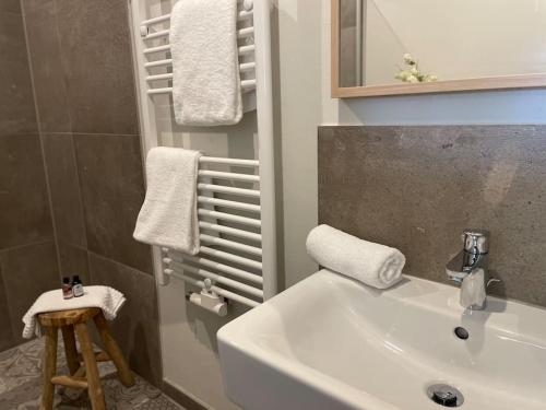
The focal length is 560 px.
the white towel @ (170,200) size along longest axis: 0.35 meters
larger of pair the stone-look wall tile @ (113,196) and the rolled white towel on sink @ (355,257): The stone-look wall tile
